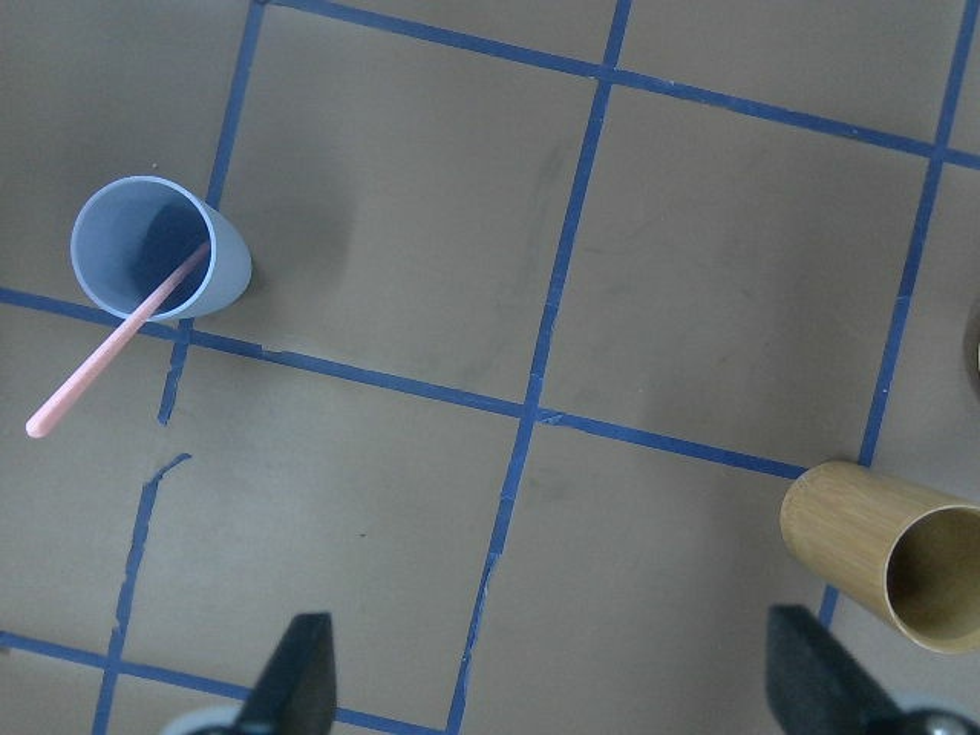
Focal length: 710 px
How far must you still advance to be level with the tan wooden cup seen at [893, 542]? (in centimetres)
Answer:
20.8 cm from the fingertips.
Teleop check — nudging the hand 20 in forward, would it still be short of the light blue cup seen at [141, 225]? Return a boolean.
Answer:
false
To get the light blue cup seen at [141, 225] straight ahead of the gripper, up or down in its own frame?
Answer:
You'd move up.
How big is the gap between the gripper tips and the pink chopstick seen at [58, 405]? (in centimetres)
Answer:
approx 25.5 cm
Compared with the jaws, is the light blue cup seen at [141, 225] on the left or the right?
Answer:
I'd say left.
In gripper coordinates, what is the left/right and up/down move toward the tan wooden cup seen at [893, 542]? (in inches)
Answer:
You'd move 7.8 in right and 2.3 in down.
